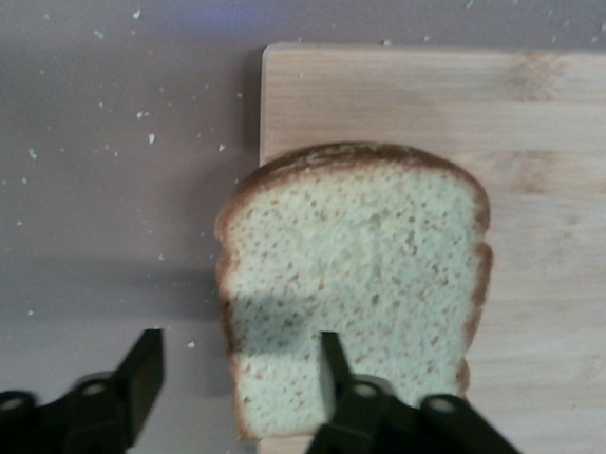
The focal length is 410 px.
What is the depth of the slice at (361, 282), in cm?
16.0
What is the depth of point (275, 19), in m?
0.146
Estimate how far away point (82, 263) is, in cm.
18.5
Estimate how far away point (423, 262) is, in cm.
15.7
